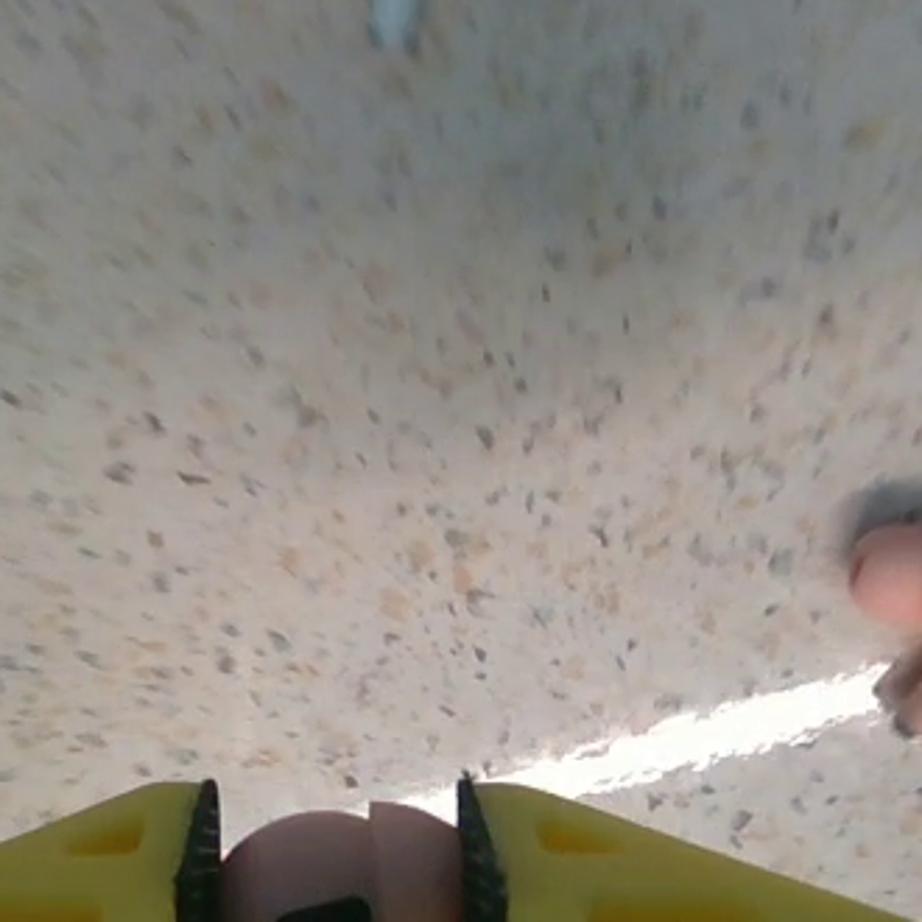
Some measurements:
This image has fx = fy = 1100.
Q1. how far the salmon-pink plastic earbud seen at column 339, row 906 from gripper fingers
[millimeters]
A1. 13mm away.

